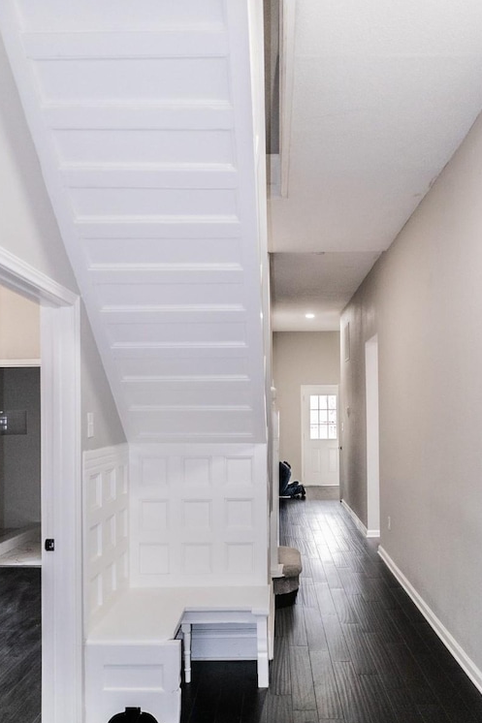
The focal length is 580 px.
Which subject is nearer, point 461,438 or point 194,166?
point 194,166

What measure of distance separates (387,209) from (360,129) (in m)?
1.23

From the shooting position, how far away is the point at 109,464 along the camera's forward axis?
2.96 metres

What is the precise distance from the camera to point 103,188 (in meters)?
2.16

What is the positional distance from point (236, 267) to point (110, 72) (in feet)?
2.74

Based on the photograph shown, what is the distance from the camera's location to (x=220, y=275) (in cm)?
243

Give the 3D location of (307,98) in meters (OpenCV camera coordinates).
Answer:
(0.31, -1.19, 2.73)

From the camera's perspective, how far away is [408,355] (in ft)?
14.3

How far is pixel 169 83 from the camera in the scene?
1866 millimetres

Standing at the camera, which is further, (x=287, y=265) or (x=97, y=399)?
(x=287, y=265)

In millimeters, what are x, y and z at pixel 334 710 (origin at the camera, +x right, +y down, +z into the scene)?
(432, 1624, 2576)

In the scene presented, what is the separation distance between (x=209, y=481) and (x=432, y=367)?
1596mm

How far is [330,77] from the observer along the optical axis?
2570 millimetres

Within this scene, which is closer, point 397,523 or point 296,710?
point 296,710

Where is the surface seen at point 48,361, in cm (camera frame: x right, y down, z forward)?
(-81, 0, 250)

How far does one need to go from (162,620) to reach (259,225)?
188cm

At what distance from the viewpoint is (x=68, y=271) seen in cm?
242

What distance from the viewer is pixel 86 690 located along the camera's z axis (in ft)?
8.18

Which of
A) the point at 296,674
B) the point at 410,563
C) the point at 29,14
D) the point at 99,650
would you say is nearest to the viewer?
the point at 29,14

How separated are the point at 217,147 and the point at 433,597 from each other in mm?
3020

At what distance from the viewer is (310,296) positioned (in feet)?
24.9

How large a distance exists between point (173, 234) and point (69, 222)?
390mm

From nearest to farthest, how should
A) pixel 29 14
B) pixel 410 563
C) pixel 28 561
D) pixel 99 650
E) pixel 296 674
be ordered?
1. pixel 29 14
2. pixel 99 650
3. pixel 296 674
4. pixel 410 563
5. pixel 28 561
